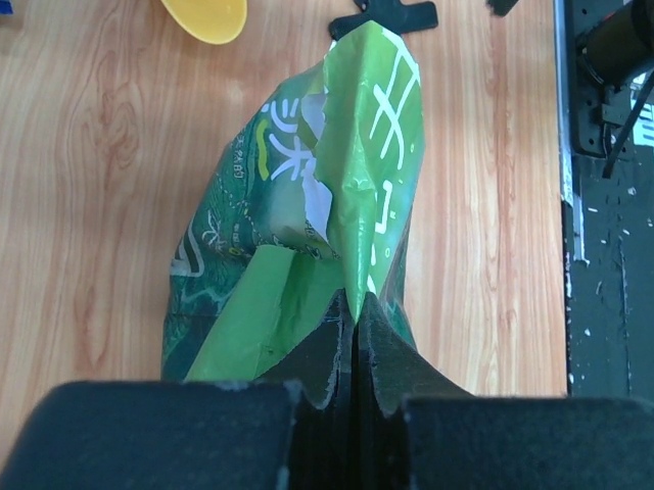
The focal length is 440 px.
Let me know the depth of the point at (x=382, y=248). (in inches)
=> About 5.2 in from the camera.
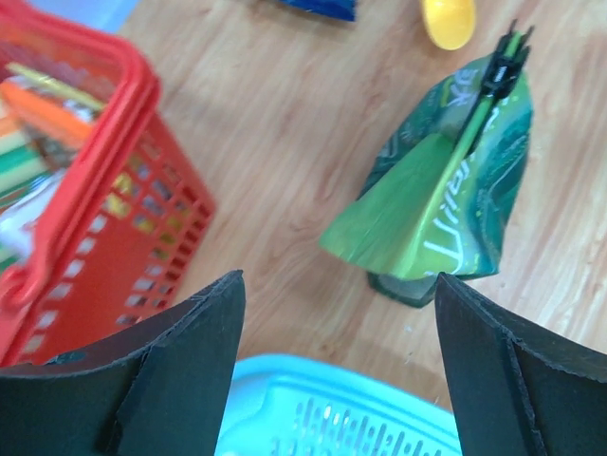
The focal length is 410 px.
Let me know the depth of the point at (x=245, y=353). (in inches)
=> About 17.1 in from the camera.
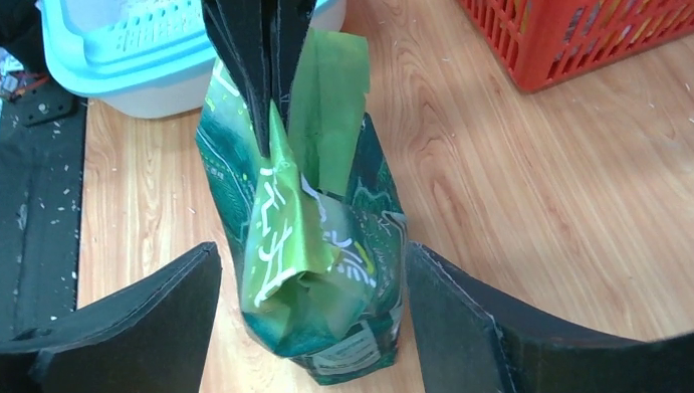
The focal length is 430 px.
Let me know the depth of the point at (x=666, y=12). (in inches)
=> About 14.4 in from the camera.
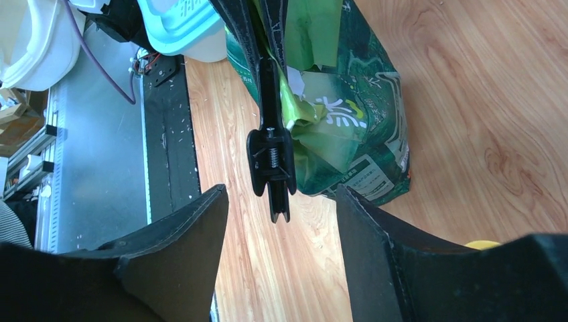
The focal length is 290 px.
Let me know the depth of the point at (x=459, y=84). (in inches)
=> About 11.2 in from the camera.
